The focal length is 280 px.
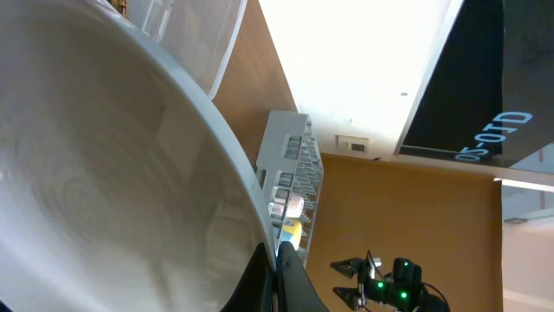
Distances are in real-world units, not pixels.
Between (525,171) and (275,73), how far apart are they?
40.95 inches

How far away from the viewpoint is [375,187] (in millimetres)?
1214

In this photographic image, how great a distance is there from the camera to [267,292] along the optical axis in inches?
2.56

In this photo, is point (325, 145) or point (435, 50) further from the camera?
point (325, 145)

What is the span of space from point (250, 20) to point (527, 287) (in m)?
1.482

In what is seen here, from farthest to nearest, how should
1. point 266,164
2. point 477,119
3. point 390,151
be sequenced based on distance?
1. point 390,151
2. point 477,119
3. point 266,164

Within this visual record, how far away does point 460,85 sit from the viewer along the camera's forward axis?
0.710m

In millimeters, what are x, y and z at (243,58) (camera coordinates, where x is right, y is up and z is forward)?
(-68, 193, 552)

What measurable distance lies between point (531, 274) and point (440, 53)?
114.0 cm

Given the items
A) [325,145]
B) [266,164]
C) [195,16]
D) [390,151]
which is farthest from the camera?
[325,145]

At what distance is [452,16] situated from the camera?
0.536m

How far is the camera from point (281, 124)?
71.8cm

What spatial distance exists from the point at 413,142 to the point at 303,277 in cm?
109.3

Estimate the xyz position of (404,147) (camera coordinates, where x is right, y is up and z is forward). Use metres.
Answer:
(0.488, 0.035, 1.083)

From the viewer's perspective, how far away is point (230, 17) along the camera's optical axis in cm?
29.5

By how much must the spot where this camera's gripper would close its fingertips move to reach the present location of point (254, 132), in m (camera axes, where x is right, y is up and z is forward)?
(-0.055, 0.091, 0.556)

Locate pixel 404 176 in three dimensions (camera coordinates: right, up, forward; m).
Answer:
(0.542, -0.083, 1.201)

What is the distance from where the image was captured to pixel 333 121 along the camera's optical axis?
3.370 ft

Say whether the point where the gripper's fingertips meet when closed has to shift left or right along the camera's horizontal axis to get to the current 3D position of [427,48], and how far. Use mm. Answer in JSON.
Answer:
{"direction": "right", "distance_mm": 330}

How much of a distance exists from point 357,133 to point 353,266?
0.496 metres

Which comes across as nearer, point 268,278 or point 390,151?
point 268,278

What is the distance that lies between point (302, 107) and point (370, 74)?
290 millimetres

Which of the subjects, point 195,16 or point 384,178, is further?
point 384,178

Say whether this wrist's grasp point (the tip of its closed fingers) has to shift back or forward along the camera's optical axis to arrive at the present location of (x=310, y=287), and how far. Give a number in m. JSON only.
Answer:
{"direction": "back", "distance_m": 0.031}

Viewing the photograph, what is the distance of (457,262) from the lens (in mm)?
1076

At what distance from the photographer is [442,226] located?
1.117 metres

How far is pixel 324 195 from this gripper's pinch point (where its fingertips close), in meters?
1.178
